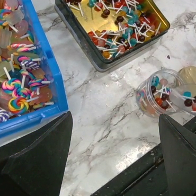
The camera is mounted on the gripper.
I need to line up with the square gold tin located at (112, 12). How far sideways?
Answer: 1.9 cm to the left
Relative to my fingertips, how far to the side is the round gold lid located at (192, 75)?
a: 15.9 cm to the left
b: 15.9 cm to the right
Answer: b
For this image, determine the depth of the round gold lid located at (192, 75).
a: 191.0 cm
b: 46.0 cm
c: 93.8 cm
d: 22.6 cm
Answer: b
